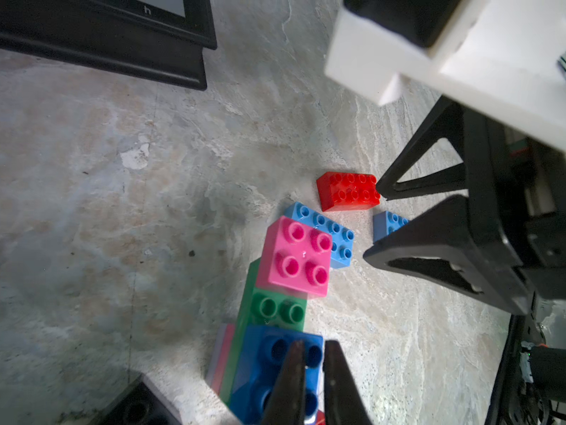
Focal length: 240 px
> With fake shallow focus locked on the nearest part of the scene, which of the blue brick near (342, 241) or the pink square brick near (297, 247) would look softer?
the blue brick
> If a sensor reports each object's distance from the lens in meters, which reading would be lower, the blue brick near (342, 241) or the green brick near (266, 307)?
the green brick
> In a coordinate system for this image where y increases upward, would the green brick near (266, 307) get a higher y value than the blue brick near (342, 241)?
no
